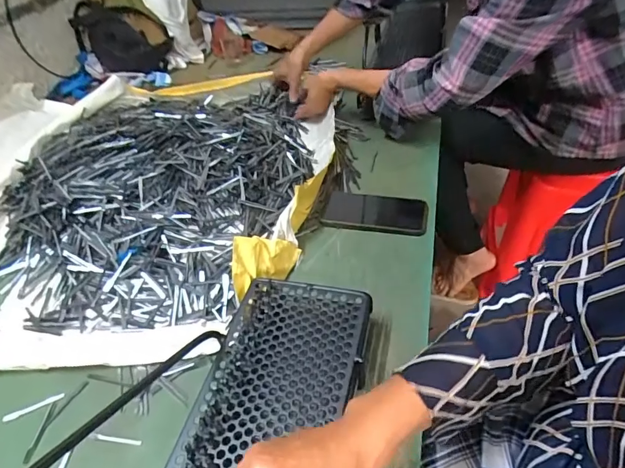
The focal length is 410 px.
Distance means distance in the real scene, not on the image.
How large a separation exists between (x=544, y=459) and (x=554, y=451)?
1.1 centimetres

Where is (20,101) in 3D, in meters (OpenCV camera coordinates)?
(-0.784, -0.357, 1.105)

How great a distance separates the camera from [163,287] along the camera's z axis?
0.584m

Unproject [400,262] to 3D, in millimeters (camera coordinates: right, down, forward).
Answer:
(126, 41, 595)

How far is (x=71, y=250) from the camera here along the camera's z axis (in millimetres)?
663

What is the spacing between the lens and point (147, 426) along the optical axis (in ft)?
1.514

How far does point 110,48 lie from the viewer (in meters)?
1.181

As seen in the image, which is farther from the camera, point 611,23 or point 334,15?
point 334,15

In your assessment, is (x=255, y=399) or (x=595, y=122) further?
(x=595, y=122)

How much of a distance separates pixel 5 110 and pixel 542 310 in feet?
4.253

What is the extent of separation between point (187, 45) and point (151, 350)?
1.055 meters

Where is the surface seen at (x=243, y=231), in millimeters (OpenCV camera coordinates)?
(-114, -4, 673)

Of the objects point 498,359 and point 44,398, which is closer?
point 498,359

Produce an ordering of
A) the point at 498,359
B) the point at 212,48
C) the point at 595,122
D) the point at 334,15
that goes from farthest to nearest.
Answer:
1. the point at 212,48
2. the point at 334,15
3. the point at 595,122
4. the point at 498,359

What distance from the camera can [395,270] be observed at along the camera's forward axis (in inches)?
23.07

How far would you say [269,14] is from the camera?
4.661ft

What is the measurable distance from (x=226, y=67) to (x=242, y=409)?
1.097 m

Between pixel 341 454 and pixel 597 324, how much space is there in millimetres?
207

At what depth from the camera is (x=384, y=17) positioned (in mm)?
959

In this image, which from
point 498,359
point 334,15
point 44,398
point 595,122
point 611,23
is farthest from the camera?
point 334,15

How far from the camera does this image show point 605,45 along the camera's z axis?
68.7 cm

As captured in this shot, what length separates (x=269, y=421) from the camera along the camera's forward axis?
0.379 meters

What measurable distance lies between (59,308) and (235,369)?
0.341 metres
